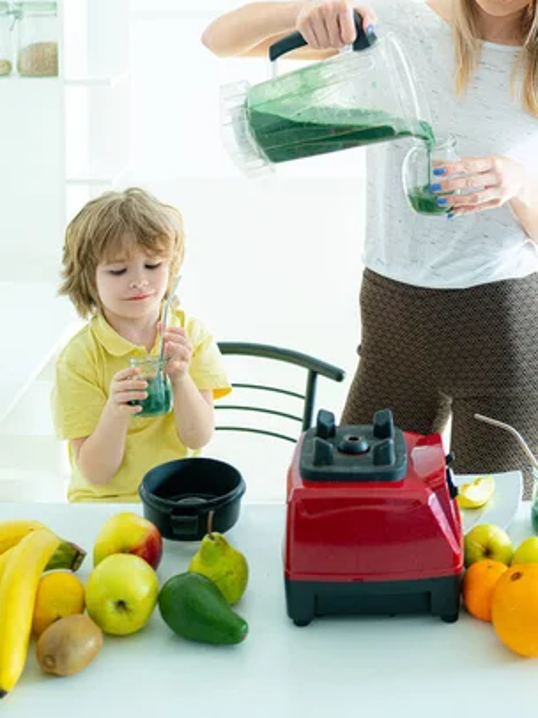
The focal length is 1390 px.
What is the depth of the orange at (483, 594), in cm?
149.4
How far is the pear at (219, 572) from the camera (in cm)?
151.2
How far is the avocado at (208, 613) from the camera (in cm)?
143.1
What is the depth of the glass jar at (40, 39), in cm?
321.3
